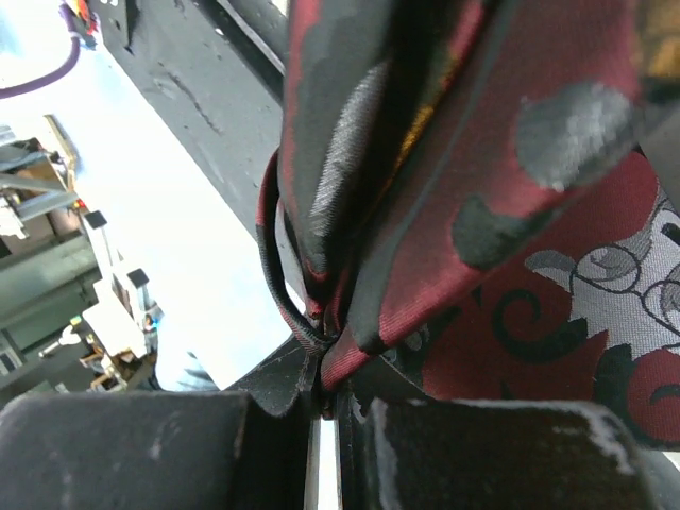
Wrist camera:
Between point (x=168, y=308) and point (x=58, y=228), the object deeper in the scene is point (x=58, y=228).
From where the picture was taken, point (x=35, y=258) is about 518.5 cm away.
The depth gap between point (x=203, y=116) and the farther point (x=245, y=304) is 12.9 cm.
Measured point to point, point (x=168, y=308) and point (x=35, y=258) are 576.4 cm apart.
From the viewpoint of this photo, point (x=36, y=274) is 518.5 cm away.
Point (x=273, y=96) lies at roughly 21.9 cm from the camera.
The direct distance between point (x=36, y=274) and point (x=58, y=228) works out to 64.9 cm.
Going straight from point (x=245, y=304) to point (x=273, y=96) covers 22.9 cm.
